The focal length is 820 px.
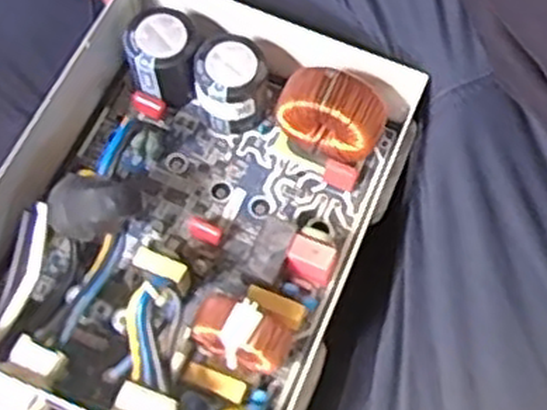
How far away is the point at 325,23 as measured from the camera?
0.413m

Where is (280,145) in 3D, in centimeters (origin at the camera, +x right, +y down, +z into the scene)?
(0.4, -3.1, 42.2)

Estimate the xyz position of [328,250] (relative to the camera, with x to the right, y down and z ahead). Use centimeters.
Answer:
(2.5, 2.1, 37.5)

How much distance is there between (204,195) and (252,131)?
4.3cm

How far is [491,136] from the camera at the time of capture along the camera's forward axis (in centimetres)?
37.3

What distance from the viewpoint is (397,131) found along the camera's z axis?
416mm

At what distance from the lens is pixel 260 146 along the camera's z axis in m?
0.423

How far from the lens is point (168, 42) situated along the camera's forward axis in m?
0.397

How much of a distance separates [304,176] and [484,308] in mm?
117

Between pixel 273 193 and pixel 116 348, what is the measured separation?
0.106 metres

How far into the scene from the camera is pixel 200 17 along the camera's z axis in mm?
421

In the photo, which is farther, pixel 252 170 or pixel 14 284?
pixel 252 170

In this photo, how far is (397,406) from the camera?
1.145 feet

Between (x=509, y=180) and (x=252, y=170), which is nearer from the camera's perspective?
(x=509, y=180)

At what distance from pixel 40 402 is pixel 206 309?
2.91 inches

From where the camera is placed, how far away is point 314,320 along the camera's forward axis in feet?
1.267

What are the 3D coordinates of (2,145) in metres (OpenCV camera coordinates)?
(-0.147, -0.033, 0.459)

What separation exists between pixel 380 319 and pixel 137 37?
6.95 inches

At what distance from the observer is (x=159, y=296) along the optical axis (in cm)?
34.2

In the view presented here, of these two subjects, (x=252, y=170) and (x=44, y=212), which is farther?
(x=252, y=170)

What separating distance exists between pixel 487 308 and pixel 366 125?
99 millimetres
